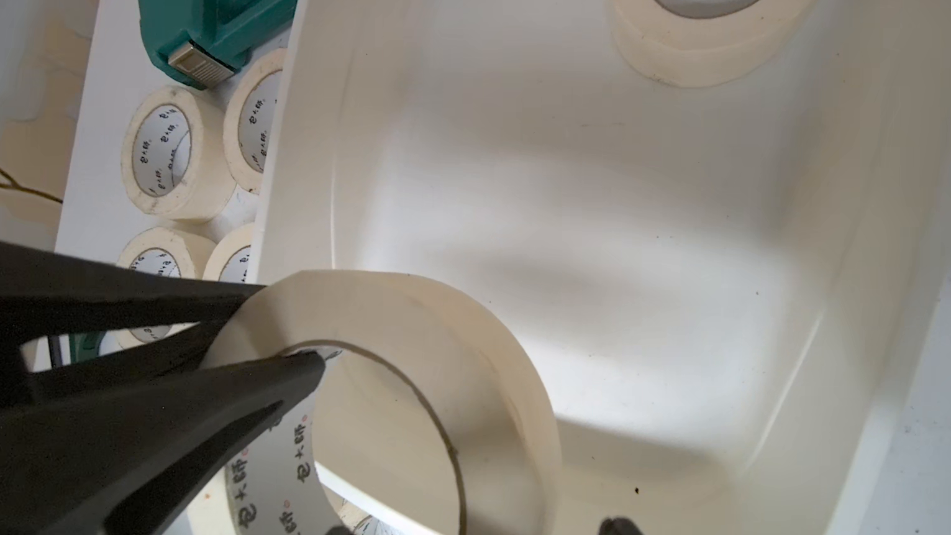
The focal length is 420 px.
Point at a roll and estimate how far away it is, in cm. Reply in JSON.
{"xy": [174, 198], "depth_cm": 36.7}
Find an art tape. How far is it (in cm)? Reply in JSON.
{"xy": [258, 94], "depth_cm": 34.6}
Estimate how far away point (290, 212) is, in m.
0.298
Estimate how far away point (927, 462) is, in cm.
21.8
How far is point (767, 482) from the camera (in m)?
0.210
